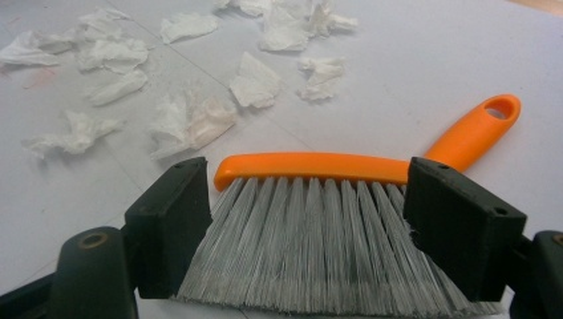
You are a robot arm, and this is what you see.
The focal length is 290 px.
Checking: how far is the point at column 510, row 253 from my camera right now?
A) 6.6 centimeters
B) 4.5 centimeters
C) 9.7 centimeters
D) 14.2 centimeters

A

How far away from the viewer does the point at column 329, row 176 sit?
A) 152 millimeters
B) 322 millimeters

A

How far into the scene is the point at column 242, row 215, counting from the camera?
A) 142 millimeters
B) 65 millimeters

A

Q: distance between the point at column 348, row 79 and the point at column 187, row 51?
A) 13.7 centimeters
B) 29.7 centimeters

A

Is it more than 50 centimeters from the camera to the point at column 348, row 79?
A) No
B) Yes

A

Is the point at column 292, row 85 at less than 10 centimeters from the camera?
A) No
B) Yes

A

